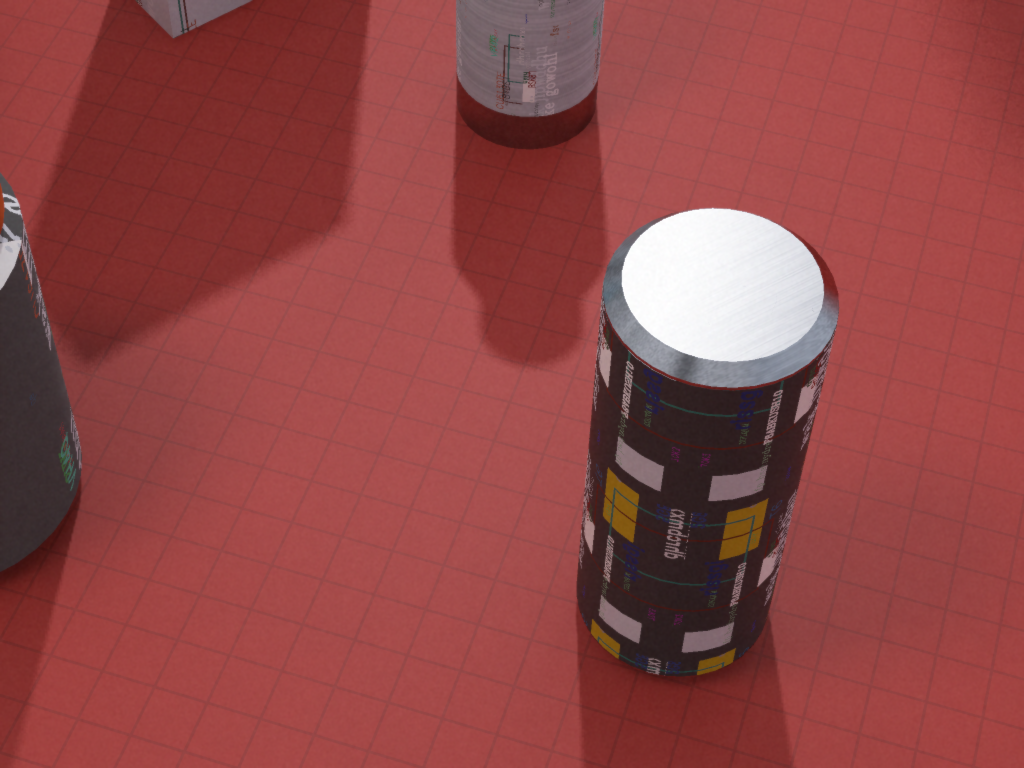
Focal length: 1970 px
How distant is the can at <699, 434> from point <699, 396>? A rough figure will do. Just about 14 millimeters.
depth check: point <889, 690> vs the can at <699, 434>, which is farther The more distant is point <889, 690>.
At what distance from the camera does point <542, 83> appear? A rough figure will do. About 627 millimeters.
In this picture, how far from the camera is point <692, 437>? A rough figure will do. That's 440 millimeters.
